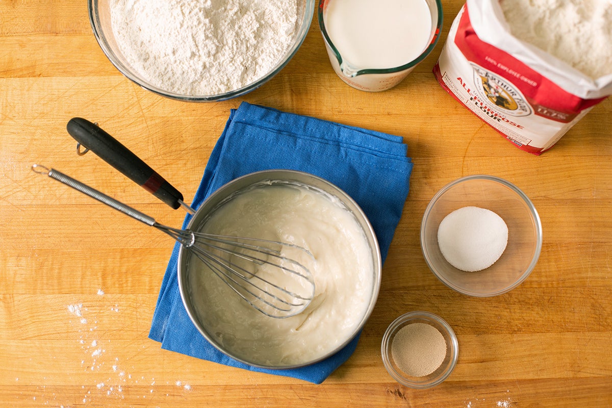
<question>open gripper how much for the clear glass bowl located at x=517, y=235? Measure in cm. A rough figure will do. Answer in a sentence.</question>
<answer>The width of the clear glass bowl located at x=517, y=235 is 10 centimeters.</answer>
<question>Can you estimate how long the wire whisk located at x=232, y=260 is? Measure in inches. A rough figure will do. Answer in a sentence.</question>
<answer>The length of the wire whisk located at x=232, y=260 is about 10 inches.</answer>
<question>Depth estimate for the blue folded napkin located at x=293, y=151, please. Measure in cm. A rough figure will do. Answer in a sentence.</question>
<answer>From the lens, the blue folded napkin located at x=293, y=151 is about 53 centimeters away.</answer>
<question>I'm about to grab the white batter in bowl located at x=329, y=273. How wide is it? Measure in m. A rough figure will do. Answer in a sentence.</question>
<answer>For the white batter in bowl located at x=329, y=273, the width is 0.16 meters.</answer>
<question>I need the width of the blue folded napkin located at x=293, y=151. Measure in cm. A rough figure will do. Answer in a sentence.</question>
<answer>The width across the blue folded napkin located at x=293, y=151 works out to 17 centimeters.</answer>
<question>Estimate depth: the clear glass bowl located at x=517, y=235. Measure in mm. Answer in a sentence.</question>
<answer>The z-distance from the camera to the clear glass bowl located at x=517, y=235 is 526 millimeters.</answer>
